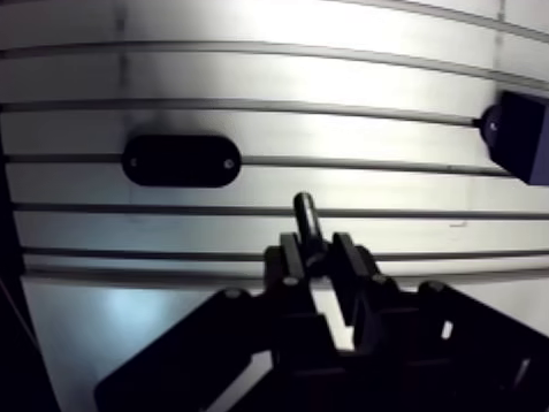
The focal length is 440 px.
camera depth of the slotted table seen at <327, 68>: 36.3 cm
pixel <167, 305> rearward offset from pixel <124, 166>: 6.2 cm
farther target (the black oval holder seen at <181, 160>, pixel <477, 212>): Pixel <477, 212>
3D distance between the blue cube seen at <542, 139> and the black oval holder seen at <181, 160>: 31.9 cm
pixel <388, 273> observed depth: 46.2 cm
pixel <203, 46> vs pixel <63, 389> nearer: Pixel <203, 46>
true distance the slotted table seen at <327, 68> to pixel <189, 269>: 23.3 cm
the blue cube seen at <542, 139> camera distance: 33.6 cm
